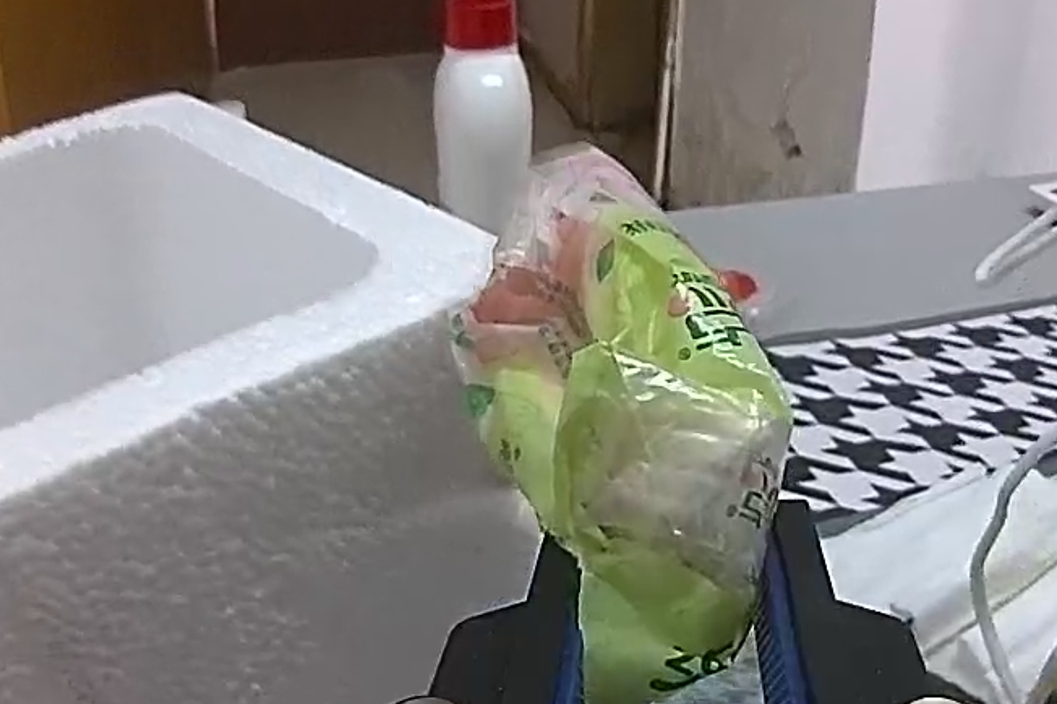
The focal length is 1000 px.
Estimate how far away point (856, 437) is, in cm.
41.1
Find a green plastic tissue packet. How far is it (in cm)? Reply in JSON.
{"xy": [628, 399], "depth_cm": 10.7}
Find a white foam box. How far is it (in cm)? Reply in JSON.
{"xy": [33, 464], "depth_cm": 11.4}
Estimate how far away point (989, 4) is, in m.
1.496
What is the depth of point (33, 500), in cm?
11.1
